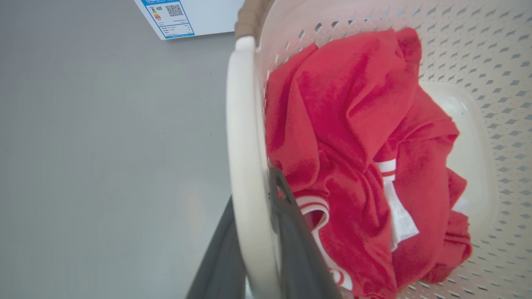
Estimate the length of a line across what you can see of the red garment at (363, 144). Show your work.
Physical size ~ 16.3 cm
Opposite edges: (322, 47), (420, 278)
Size in pixels = sqrt((420 - 322)**2 + (278 - 47)**2) = 251 px
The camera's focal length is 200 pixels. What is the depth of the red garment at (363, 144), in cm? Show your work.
Depth = focal length * physical size / size in pixels = 200 * 16.3 / 251 = 13.0 cm
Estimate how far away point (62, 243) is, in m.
0.211
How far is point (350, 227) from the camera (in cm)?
14.1
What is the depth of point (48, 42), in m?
0.250
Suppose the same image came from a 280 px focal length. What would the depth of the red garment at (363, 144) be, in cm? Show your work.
Depth = focal length * physical size / size in pixels = 280 * 16.3 / 251 = 18.2 cm
